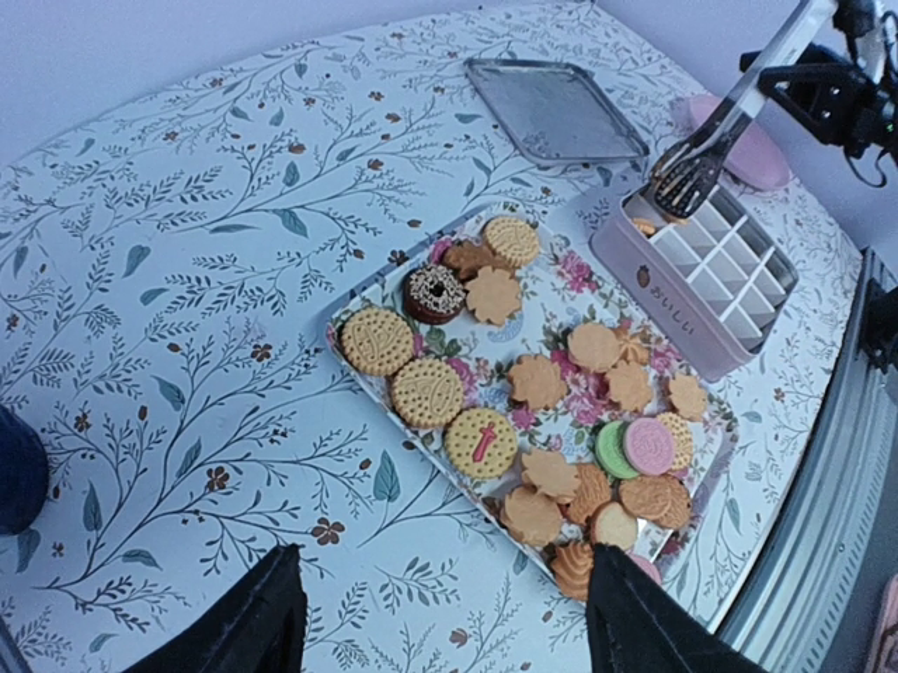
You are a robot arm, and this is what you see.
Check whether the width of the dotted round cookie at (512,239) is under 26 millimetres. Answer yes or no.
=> no
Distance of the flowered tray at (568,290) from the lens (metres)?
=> around 0.388 metres
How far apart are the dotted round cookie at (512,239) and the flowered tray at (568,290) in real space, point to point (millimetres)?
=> around 64 millimetres
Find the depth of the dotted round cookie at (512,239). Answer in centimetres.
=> around 38.7 centimetres
